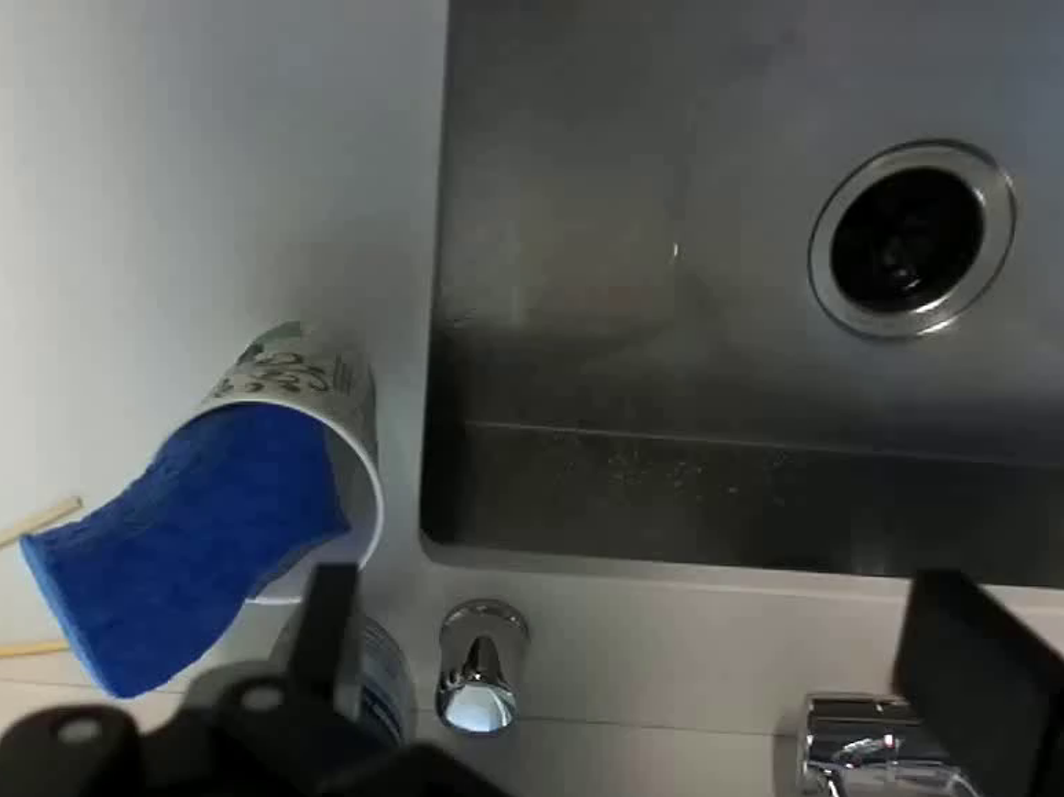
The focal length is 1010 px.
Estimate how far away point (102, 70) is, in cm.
39.6
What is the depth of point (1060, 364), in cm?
63.5
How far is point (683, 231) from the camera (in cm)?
60.2
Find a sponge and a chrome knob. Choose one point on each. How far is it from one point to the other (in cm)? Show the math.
Sponge: pixel (147, 569), depth ≈ 33.9 cm
Chrome knob: pixel (483, 635), depth ≈ 50.8 cm
Gap in the image plane ≈ 12.8 cm
Depth gap = 50.8 - 33.9 = 16.9 cm
Straight-line distance = √(gap in the image plane² + depth gap²) = √(12.8² + 16.9²) = 21.2 cm
